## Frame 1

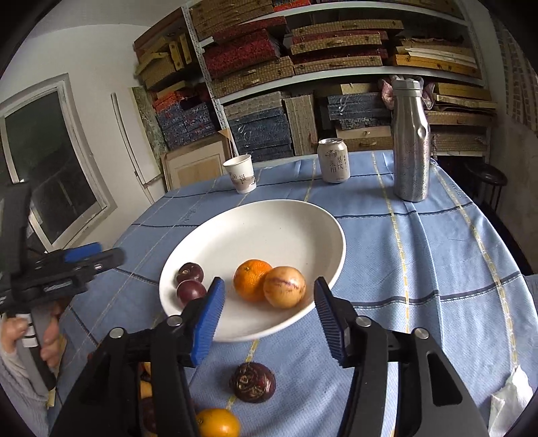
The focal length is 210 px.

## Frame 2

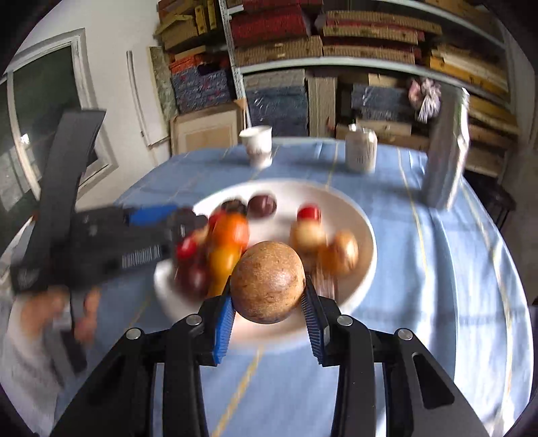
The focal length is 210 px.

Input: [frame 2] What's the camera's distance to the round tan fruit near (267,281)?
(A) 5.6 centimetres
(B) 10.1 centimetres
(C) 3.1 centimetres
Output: B
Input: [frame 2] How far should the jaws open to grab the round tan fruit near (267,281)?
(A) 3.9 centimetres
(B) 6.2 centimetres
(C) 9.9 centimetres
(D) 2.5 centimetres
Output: A
